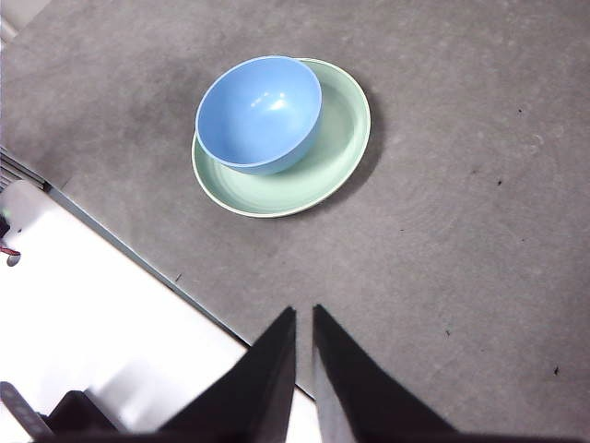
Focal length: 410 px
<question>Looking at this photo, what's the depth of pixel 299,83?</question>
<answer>The camera is 44 centimeters from pixel 299,83.</answer>
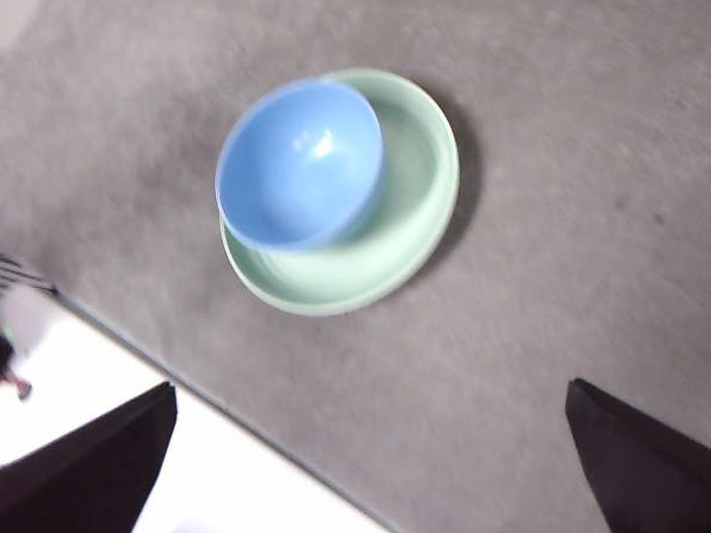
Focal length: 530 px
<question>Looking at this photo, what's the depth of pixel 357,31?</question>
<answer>The camera is 47 centimeters from pixel 357,31.</answer>
